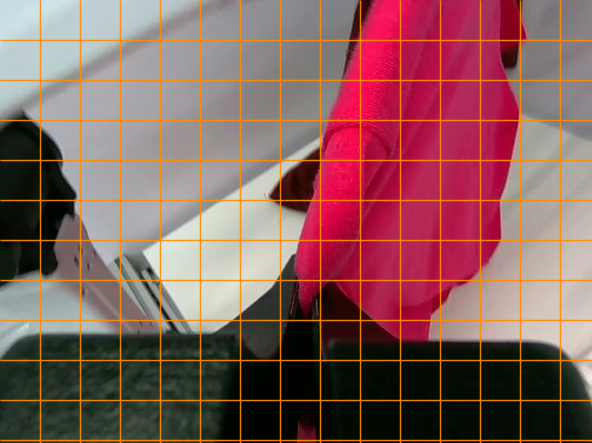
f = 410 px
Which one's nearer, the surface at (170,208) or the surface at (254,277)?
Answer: The surface at (254,277).
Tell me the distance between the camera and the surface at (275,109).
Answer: 754 millimetres.
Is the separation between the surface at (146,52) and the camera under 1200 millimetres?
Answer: Yes.
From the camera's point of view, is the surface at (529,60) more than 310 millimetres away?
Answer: Yes.
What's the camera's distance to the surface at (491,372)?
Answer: 33 millimetres.
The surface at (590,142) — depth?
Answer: 667 millimetres.
